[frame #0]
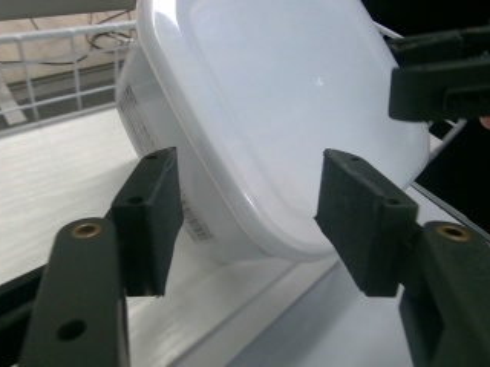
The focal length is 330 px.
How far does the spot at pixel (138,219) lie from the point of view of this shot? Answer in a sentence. It's roughly 79mm from the lens.
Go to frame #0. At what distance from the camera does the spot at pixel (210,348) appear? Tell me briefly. 303mm.
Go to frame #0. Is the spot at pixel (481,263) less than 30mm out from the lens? No
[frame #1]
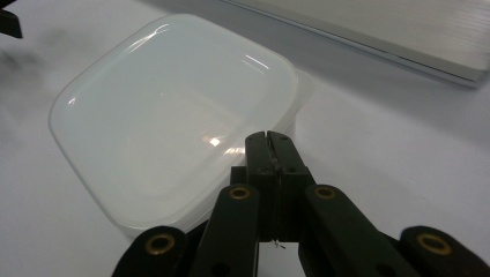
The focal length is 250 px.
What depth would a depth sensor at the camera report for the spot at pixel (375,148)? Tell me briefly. 164mm.
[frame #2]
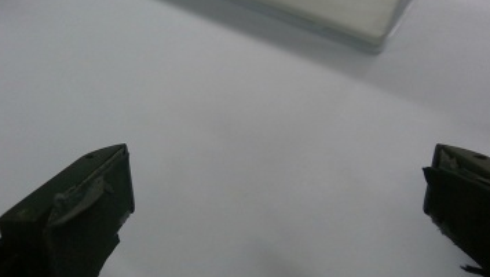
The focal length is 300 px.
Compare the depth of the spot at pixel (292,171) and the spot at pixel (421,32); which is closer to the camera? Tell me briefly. Looks like the spot at pixel (292,171).
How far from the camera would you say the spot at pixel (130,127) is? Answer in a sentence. Its depth is about 198mm.
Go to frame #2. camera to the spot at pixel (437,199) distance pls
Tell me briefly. Approximately 82mm.
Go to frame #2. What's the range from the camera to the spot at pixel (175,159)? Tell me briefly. 183mm from the camera.
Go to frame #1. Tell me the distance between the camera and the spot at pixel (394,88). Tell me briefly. 183mm or so.
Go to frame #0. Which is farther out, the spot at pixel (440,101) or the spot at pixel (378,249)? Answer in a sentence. The spot at pixel (440,101) is the farther one.
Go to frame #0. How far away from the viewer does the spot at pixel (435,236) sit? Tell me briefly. 74mm or so.
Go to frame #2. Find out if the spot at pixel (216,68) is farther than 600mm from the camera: No
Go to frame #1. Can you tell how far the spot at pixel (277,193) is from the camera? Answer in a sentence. It's roughly 81mm from the lens.
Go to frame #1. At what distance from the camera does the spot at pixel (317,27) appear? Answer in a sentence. Its depth is about 218mm.
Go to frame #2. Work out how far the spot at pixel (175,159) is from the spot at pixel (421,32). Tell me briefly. Just about 252mm.
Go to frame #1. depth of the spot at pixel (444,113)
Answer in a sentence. It's about 166mm away.
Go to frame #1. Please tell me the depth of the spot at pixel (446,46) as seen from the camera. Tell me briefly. Somewhere near 175mm.
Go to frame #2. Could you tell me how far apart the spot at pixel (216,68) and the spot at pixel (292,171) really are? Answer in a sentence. They're about 108mm apart.
